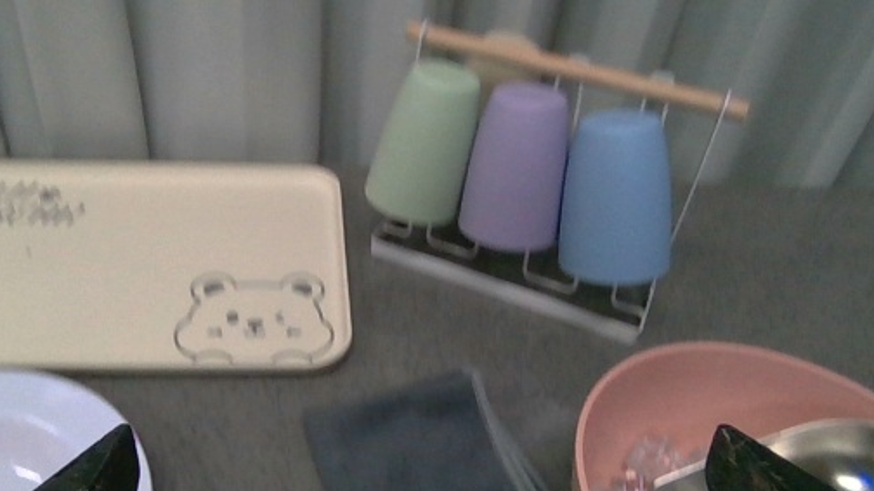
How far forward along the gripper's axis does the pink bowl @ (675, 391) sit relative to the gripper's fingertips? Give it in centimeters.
Around 24.3cm
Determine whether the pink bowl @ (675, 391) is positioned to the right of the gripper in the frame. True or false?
True
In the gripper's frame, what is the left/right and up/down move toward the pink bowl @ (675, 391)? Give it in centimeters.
Right by 18.1cm, then down by 18.5cm
